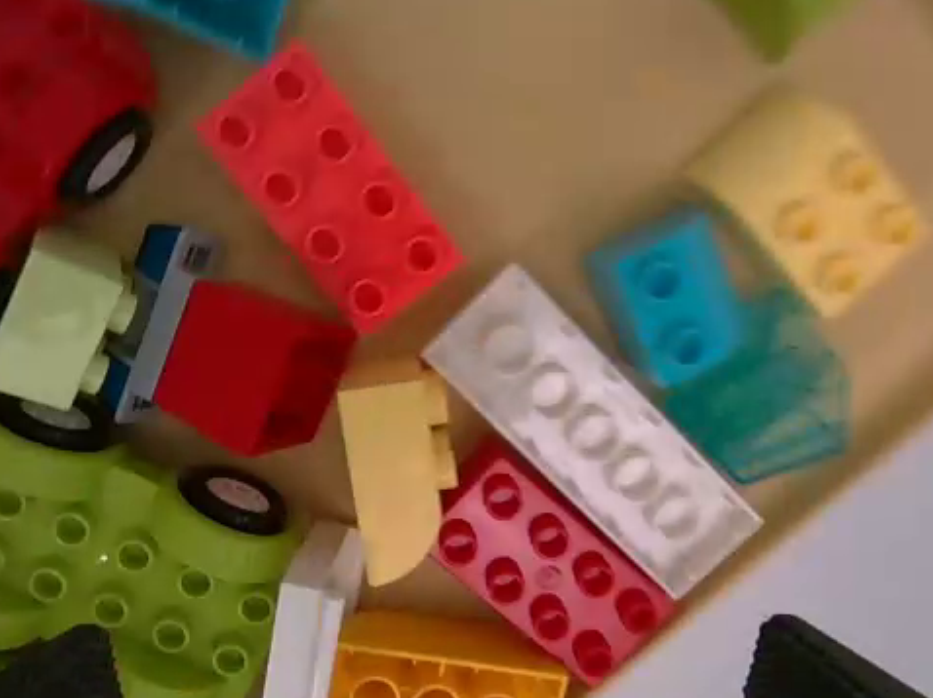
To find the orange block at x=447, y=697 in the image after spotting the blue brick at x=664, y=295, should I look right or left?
Left

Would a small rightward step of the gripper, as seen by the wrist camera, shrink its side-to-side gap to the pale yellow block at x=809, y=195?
Yes

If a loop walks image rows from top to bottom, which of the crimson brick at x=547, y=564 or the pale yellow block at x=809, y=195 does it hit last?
The crimson brick

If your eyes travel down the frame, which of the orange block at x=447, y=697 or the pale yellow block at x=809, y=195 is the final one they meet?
The orange block

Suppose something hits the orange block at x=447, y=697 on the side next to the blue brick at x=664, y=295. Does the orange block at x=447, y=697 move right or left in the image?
Left

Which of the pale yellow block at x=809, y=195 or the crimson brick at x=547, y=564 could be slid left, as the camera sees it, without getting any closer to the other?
The crimson brick

